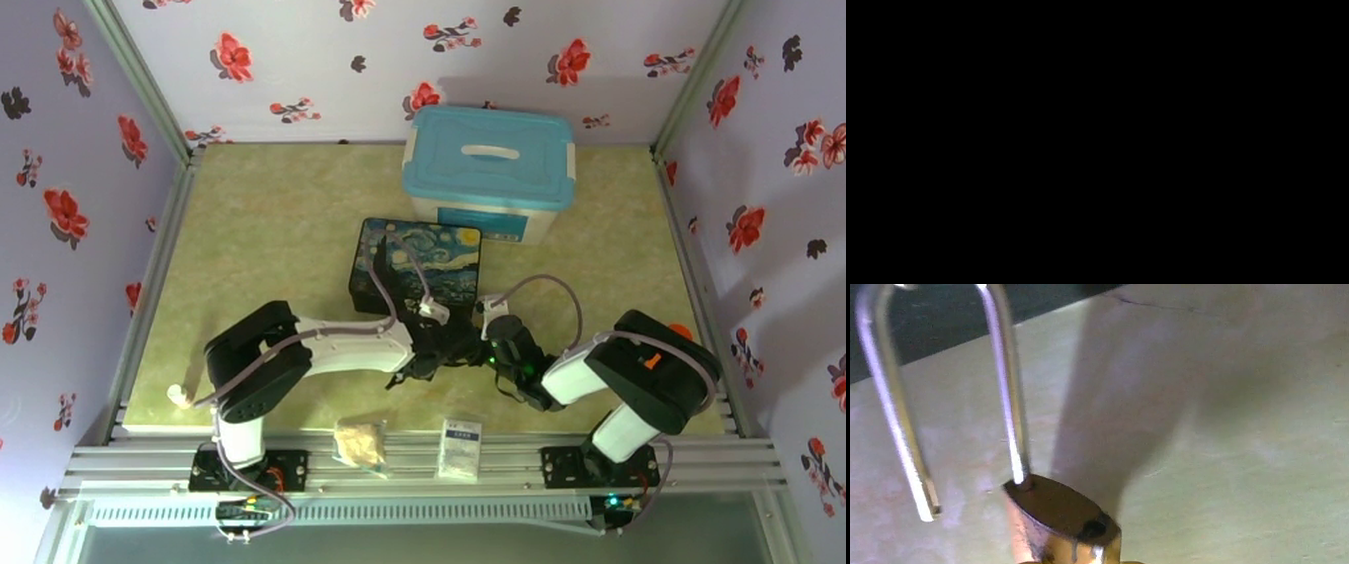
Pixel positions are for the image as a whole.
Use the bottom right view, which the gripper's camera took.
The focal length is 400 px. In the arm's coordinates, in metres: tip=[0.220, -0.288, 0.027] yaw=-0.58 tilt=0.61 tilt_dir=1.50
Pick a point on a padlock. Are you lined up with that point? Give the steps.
Padlock: pixel (1067, 540)
Going straight down, the gripper lands at: (1080, 557)
Gap right in the image ≈ 0.002 m
Gap up in the image ≈ 0.007 m
Image right, in the arm's axes = (cos(yaw), sin(yaw)) = (cos(-0.58), sin(-0.58)) = (0.836, -0.548)
Image up, in the arm's axes = (-sin(yaw), cos(yaw)) = (0.548, 0.836)
Move = gap right × image right + gap up × image up = 0.002 × (0.836, -0.548) + 0.007 × (0.548, 0.836) = (0.006, 0.005) m
New position = tip + move = (0.220, -0.288) + (0.006, 0.005) = (0.226, -0.283) m
Length of the move = √(0.006² + 0.005²) = 0.008 m
Lined up (within 0.02 m)? 0.008 < 0.02, so yes
